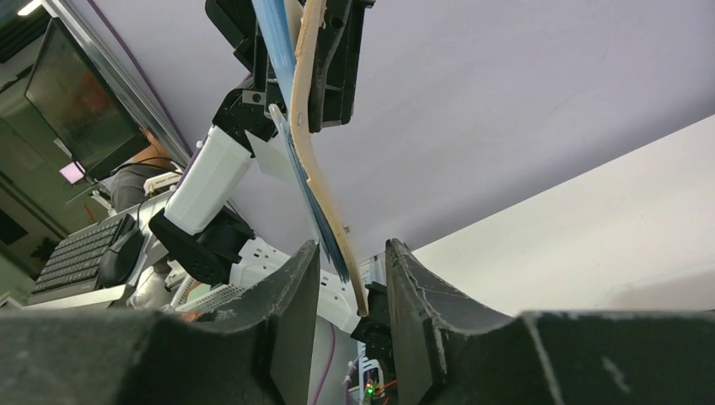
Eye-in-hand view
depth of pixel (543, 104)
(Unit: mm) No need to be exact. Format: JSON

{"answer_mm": 711}

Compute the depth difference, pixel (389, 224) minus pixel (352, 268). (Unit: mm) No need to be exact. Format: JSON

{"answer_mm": 693}

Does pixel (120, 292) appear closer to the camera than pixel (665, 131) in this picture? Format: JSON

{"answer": true}

